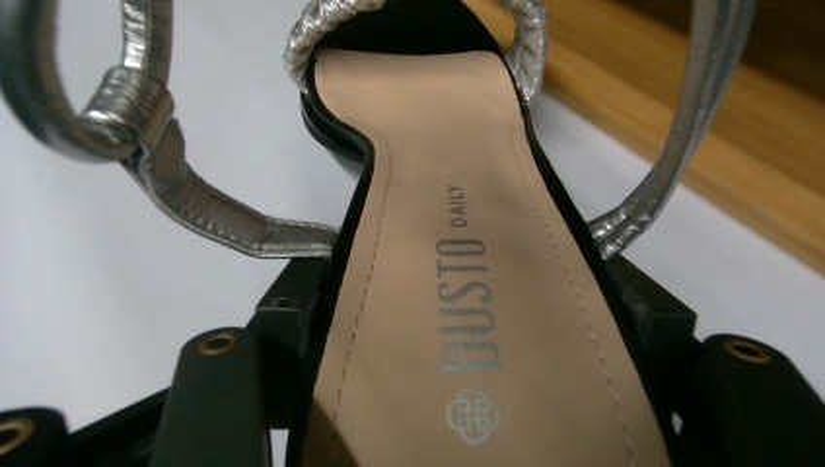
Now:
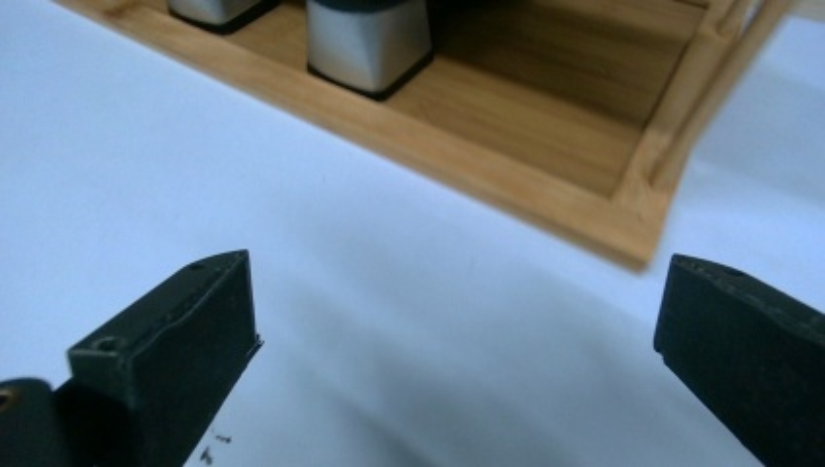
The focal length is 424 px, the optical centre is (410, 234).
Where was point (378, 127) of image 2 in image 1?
[648, 124]
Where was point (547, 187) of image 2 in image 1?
out of view
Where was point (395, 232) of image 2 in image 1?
[660, 249]
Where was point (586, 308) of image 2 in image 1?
out of view
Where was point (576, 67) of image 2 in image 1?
out of view
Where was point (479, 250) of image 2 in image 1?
[761, 293]
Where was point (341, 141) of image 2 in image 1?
[597, 130]
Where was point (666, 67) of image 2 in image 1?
out of view
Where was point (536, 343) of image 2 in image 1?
out of view
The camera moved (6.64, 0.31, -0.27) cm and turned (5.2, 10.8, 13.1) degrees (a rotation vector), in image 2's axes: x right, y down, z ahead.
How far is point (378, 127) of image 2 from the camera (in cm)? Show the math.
Same point in image 1: (648, 124)
Lens distortion: small
Without the rotation = (648, 124) rotated by (-5.2, -10.8, -13.1) degrees = (525, 133)
Shift in x = 525 - 378 = 147 px
Pixels from centre = 525 - 410 = 115 px
Depth = (focal length * move right - pixels from centre * move ahead) / shift = (424 * 6.64 - 115 * (-0.27)) / 147 = (2815.36 - (-31.05)) / 147 = 2846.41 / 147 = 19.4 cm
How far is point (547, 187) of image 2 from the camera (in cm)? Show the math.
Same point in image 1: out of view, so can't triangulate
Estimated depth ~ 17.0 cm
